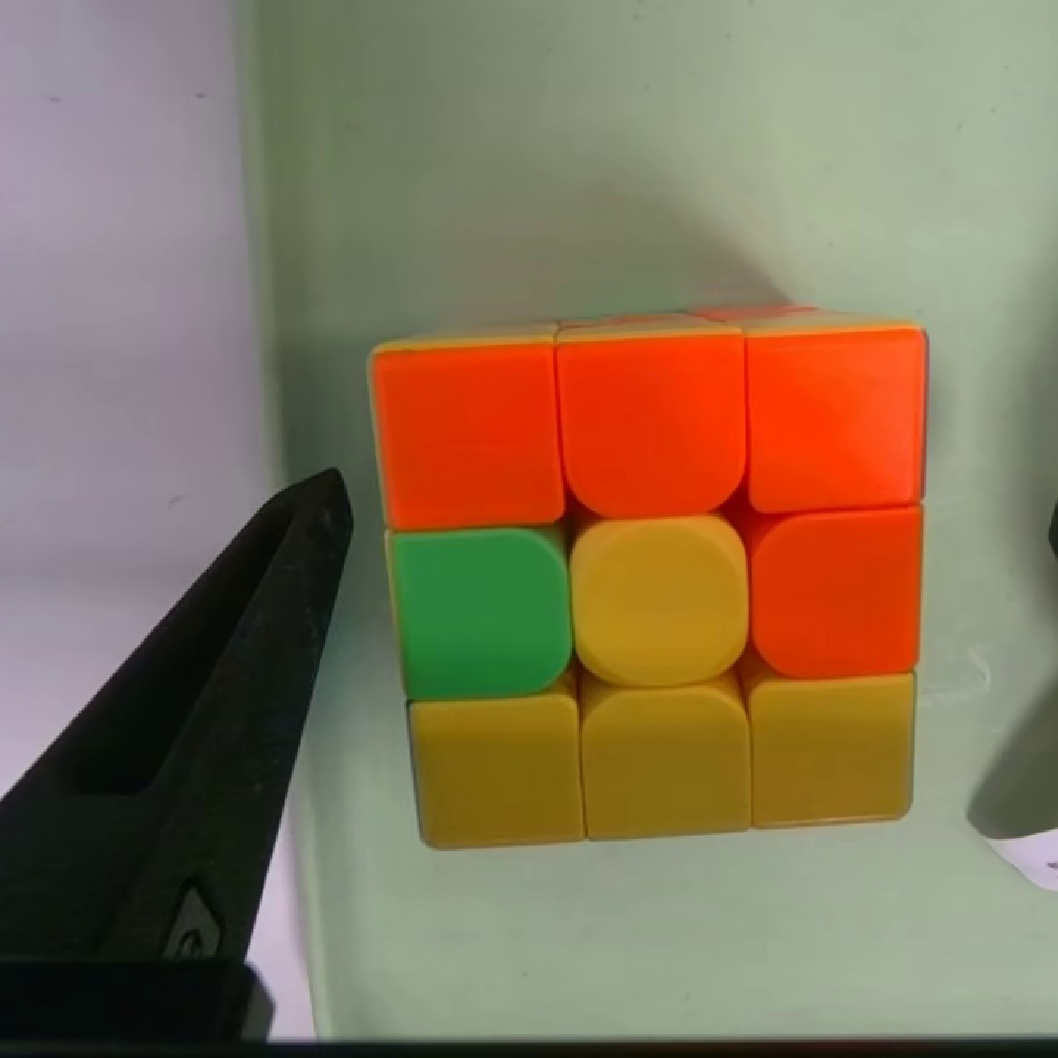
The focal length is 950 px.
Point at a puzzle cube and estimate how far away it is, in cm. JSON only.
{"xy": [659, 595], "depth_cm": 10.0}
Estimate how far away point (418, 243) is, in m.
0.14
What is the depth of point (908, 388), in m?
0.10
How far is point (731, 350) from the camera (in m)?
0.09
